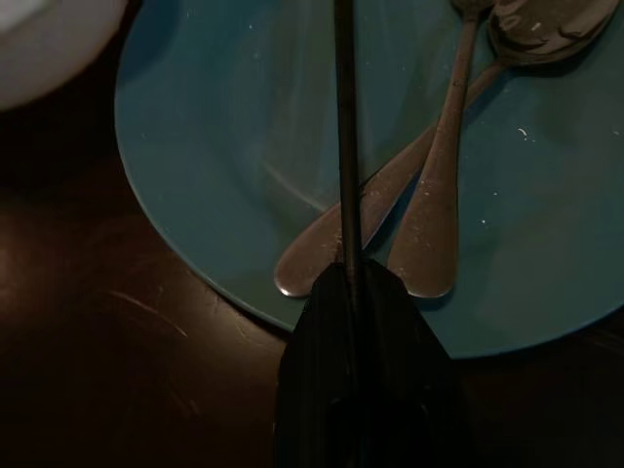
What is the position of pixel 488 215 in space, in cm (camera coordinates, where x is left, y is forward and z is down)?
(-5.6, 12.4, -0.4)

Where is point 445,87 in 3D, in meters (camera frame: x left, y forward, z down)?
(-0.048, 0.141, -0.051)

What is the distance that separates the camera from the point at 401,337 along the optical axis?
7.5 cm

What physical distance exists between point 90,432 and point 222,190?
85 millimetres

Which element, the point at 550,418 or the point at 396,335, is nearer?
the point at 396,335

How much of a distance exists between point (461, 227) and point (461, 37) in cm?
7.5

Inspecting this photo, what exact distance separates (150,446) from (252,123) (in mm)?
110

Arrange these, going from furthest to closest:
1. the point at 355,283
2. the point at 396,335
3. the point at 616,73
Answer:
1. the point at 616,73
2. the point at 355,283
3. the point at 396,335

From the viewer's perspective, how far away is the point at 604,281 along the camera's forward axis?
108 mm

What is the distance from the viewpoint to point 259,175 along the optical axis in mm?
135

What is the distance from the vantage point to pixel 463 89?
0.138m

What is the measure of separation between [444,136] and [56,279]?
0.141m

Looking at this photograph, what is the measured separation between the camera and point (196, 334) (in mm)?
128

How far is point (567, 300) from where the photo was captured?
4.22 inches

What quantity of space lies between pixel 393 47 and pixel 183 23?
0.078 m

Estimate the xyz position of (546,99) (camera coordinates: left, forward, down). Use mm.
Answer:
(-81, 136, -44)

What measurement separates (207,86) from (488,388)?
5.32 inches

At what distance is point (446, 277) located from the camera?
0.112 m

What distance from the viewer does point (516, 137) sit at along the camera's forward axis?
134mm

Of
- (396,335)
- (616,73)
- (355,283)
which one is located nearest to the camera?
(396,335)

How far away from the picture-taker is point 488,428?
111 millimetres

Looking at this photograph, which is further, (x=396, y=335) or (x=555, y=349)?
(x=555, y=349)
